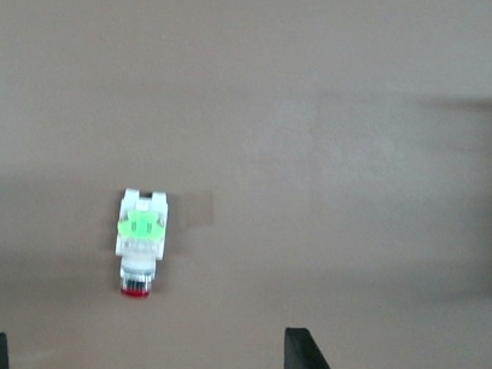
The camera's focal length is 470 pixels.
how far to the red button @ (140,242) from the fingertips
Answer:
19.8 cm
